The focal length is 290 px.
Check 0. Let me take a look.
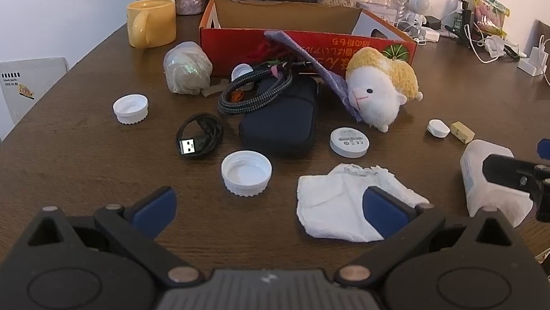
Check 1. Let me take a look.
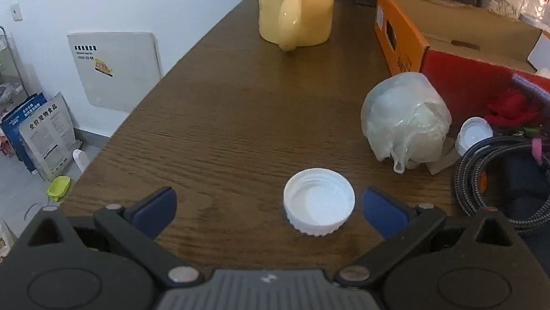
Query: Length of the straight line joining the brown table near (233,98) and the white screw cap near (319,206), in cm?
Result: 14.4
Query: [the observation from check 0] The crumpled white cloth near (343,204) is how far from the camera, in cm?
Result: 22.1
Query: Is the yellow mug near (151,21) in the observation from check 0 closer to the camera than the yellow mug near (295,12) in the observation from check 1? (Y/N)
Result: N
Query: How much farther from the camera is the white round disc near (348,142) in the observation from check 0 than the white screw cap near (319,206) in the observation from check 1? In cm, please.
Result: 13.1
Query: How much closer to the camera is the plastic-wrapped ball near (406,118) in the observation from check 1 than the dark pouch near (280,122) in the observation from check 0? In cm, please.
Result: 11.6
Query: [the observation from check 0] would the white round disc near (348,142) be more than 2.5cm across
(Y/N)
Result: Y
